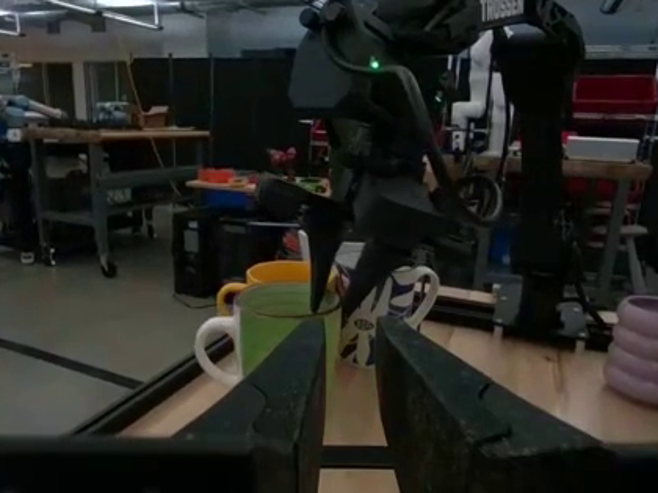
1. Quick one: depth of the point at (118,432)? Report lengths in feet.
Approximately 1.5 feet
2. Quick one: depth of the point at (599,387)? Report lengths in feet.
Approximately 2.0 feet
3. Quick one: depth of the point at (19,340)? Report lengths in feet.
Approximately 8.1 feet
